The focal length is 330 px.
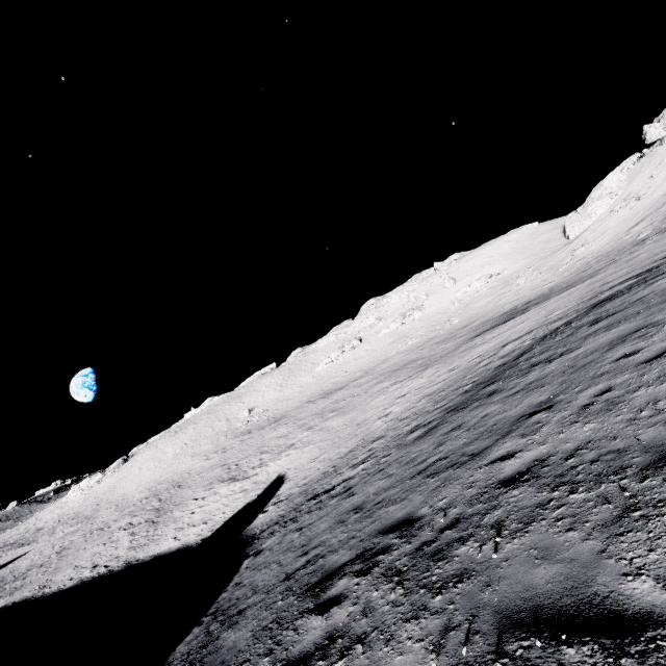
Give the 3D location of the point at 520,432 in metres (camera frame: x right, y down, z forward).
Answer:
(4.03, 2.13, 7.14)

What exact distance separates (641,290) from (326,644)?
55.1 ft

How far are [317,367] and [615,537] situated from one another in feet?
238

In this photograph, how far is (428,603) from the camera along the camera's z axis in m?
3.85

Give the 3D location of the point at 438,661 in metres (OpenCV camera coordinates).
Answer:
(0.96, 2.98, 3.02)

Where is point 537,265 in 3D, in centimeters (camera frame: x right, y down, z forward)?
(3498, -1148, 5697)

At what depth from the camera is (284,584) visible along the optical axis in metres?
7.73

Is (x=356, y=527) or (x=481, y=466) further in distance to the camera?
(x=356, y=527)

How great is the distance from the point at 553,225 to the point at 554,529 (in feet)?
277

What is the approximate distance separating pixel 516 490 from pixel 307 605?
3.99 m

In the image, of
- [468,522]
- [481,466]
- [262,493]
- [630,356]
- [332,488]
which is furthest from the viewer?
[262,493]

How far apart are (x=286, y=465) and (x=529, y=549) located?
3197 centimetres

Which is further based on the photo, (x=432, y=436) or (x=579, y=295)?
(x=579, y=295)

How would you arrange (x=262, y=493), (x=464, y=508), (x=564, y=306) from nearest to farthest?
(x=464, y=508), (x=564, y=306), (x=262, y=493)

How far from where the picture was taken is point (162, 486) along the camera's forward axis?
1983 inches

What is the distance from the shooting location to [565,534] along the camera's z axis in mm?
3596

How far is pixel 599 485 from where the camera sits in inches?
159

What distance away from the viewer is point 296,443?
37.9 meters

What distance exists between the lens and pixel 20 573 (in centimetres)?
3978

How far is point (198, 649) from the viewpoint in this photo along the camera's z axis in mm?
7211

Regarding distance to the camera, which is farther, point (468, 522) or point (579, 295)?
point (579, 295)

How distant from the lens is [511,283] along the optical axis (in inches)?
2266

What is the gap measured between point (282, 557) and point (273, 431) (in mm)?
40133
